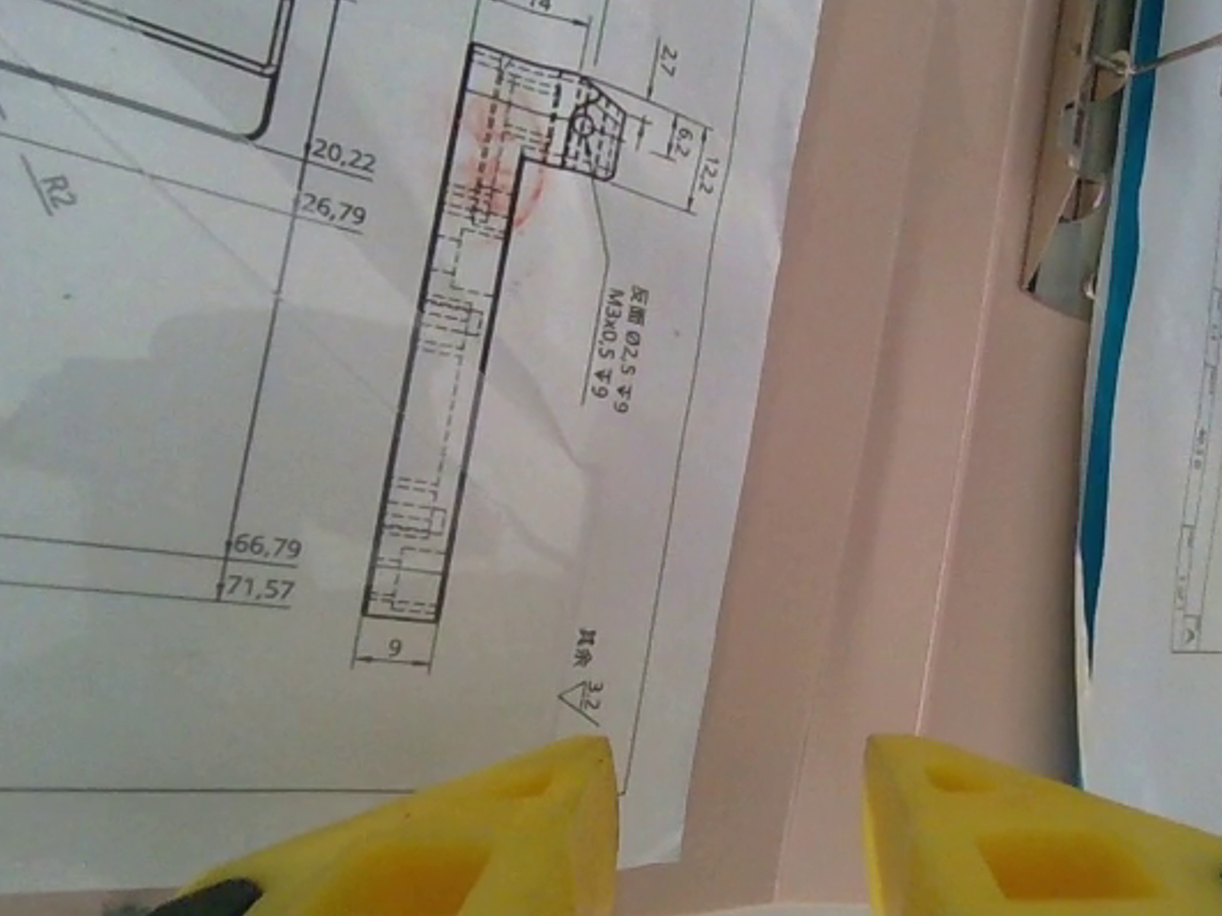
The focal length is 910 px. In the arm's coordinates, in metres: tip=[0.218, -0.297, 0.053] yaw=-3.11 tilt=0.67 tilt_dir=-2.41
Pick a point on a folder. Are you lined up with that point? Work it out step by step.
Folder: pixel (887, 470)
Going straight down, the gripper lands at: (595, 689)
Gap right in the image ≈ 0.051 m
Gap up in the image ≈ 0.028 m
Image right, in the arm's axes = (cos(yaw), sin(yaw)) = (cos(-3.11), sin(-3.11)) = (-1.000, -0.032)
Image up, in the arm's axes = (-sin(yaw), cos(yaw)) = (0.032, -1.000)
Move = gap right * image right + gap up * image up = 0.051 * (-1.000, -0.032) + 0.028 * (0.032, -1.000) = (-0.050, -0.030) m
New position = tip + move = (0.218, -0.297) + (-0.050, -0.030) = (0.168, -0.327) m
Length of the move = sqrt((-0.050)^2 + (-0.030)^2) = 0.058 m
Lined up (within 0.02 m)? 0.058 >= 0.02, so no
